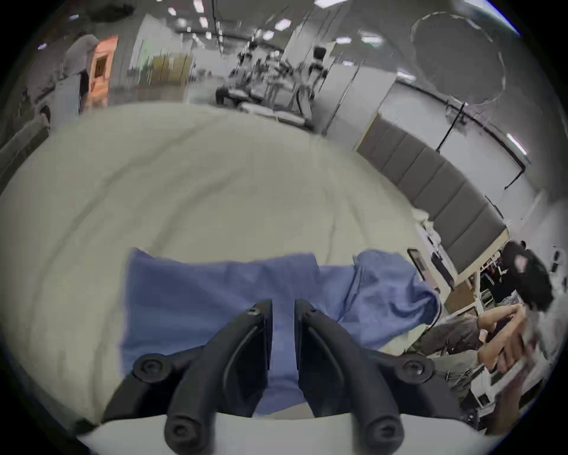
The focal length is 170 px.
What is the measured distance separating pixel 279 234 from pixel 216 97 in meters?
3.794

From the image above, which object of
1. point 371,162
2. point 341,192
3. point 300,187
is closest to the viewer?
point 300,187

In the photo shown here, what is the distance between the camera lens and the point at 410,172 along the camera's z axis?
784mm

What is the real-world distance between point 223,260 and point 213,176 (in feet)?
0.594

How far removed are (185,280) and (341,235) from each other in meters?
0.279

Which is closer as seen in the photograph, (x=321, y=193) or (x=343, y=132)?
(x=321, y=193)

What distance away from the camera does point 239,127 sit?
0.561m

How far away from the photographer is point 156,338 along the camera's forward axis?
0.104 meters

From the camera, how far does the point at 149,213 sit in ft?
0.610

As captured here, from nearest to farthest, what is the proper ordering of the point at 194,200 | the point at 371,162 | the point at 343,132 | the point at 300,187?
the point at 194,200 < the point at 300,187 < the point at 371,162 < the point at 343,132

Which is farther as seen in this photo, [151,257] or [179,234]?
[179,234]

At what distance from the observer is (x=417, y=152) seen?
0.727 m

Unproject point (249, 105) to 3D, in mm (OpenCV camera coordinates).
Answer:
(-288, -1019, 1134)

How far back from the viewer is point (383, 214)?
498 mm

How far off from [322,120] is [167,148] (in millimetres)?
3717

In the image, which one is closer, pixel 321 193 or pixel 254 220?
pixel 254 220

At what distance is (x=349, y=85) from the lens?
91.87 inches

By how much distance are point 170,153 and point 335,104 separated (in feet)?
11.991

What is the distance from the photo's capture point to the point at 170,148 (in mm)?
305

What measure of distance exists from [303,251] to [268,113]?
1235 millimetres

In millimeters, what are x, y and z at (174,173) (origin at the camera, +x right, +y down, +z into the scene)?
(-202, -102, 258)

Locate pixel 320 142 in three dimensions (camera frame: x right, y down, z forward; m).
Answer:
(0.209, -0.488, 0.871)

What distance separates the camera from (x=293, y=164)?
1.544ft
